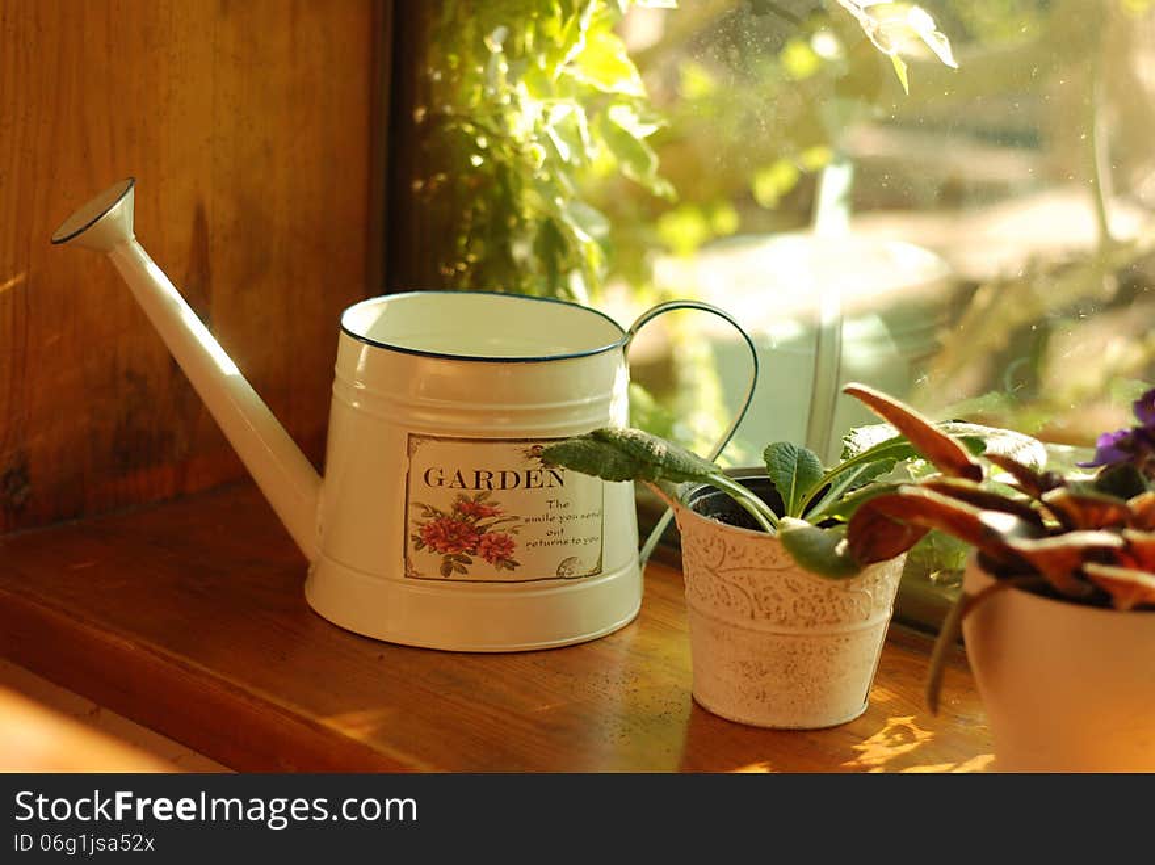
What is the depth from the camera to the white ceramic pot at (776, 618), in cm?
85.2
